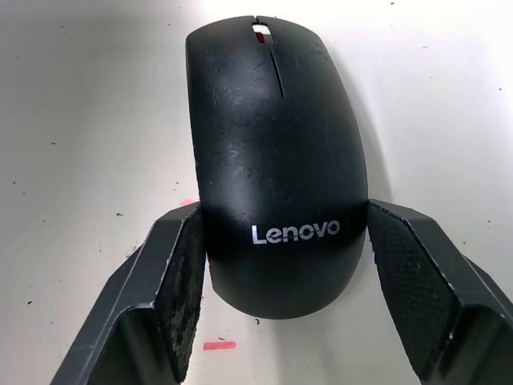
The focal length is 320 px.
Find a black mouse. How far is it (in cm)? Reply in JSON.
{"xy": [282, 176], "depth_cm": 9.6}
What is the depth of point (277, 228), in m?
0.091
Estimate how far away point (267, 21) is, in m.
0.127
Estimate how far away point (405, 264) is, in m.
0.075
